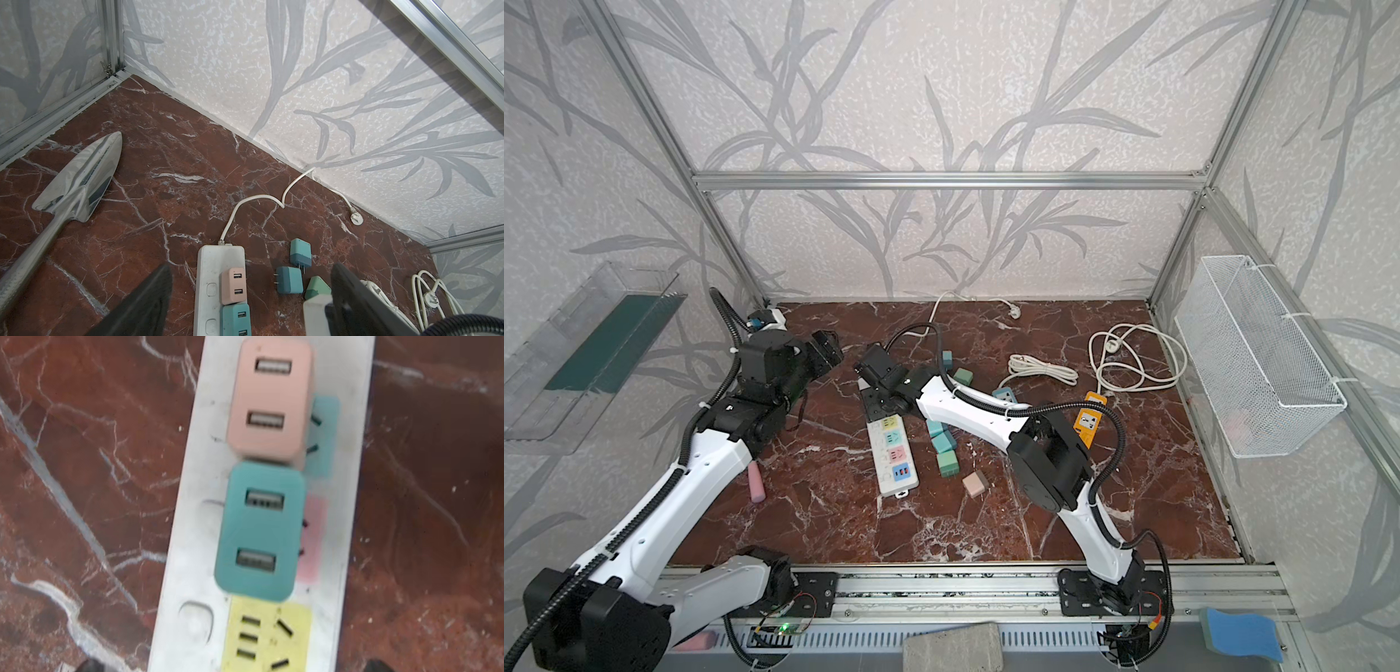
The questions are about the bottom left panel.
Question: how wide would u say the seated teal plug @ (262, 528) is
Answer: 0.026 meters

